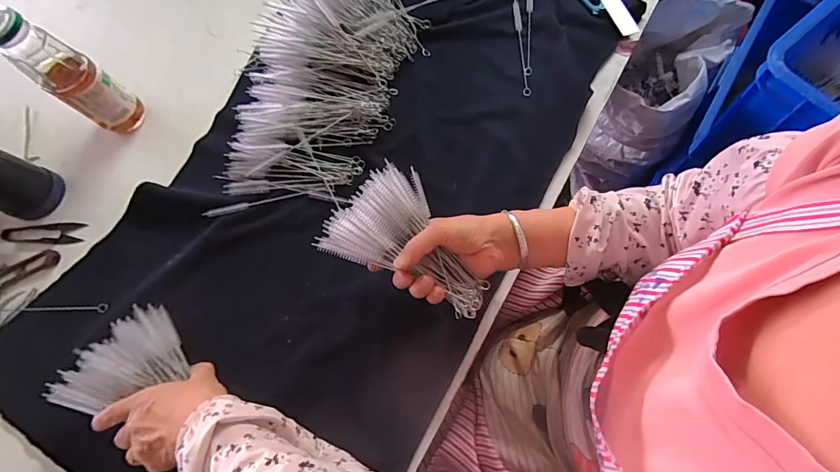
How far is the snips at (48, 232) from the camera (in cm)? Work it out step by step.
Opposite edges: (1, 239), (84, 239)
Physical span ≈ 10.5 cm
Span in pixels = 84 − 1 = 83 px
Focal length ≈ 420 px
Distance from the camera = focal length × physical span ÷ span in pixels = 420 × 10.5 ÷ 83 = 53.1 cm
